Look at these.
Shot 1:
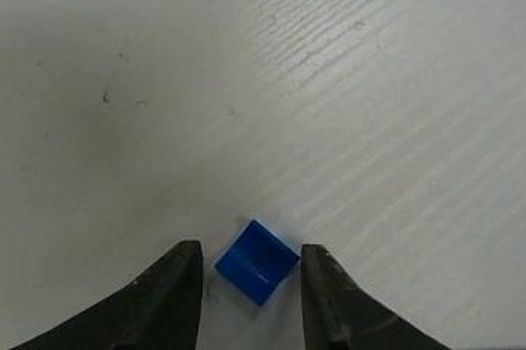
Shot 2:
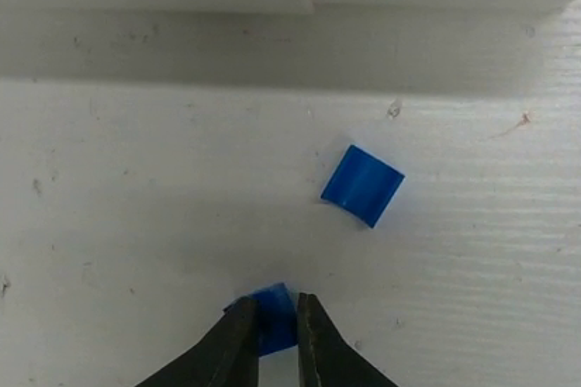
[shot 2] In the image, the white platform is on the right.
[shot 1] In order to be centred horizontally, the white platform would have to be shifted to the left.
